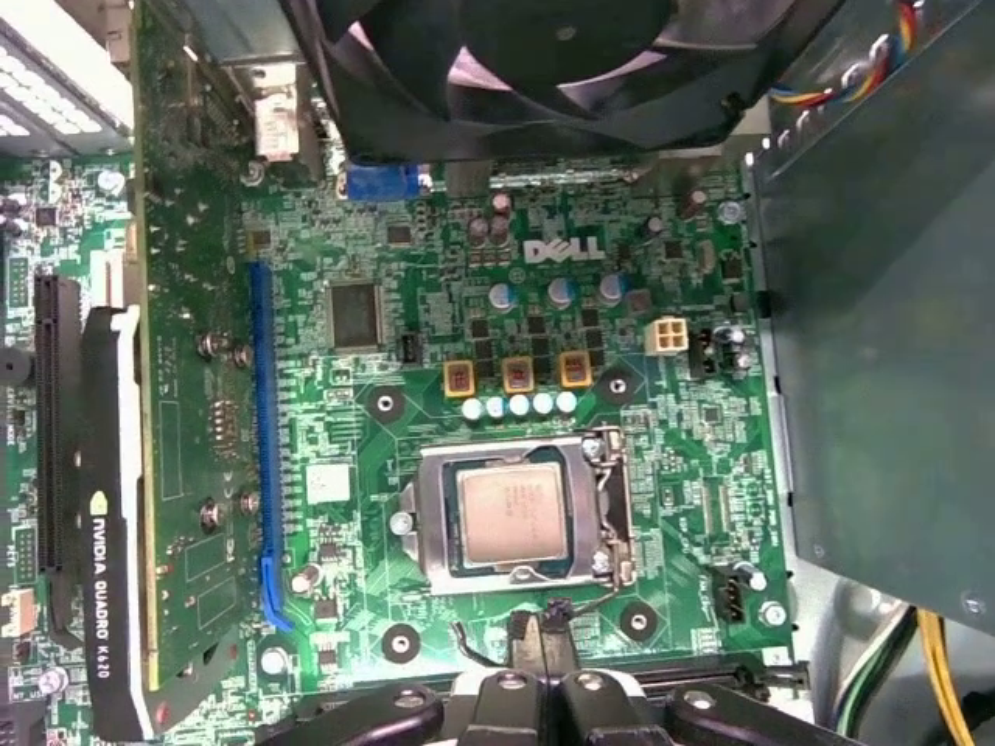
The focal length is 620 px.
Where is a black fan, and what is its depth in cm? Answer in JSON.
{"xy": [426, 78], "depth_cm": 12.8}
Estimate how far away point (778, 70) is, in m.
0.12
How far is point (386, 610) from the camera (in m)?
0.19
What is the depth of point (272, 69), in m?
0.17
